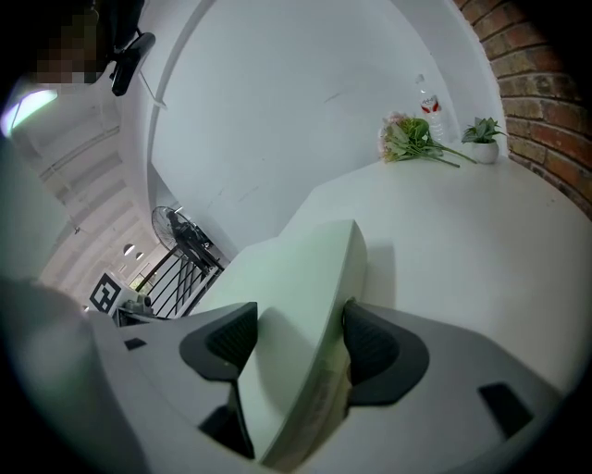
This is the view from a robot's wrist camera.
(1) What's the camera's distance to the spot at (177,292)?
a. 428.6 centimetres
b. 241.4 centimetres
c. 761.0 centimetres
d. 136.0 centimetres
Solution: b. 241.4 centimetres
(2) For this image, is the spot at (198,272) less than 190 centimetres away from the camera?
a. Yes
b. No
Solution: b. No
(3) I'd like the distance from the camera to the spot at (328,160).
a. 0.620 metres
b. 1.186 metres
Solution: a. 0.620 metres
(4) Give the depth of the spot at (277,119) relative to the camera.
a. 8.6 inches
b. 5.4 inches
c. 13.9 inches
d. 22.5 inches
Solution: d. 22.5 inches
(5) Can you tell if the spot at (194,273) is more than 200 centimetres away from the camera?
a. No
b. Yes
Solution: b. Yes
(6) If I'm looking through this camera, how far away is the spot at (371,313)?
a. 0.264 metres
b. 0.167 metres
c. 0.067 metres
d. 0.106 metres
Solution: c. 0.067 metres
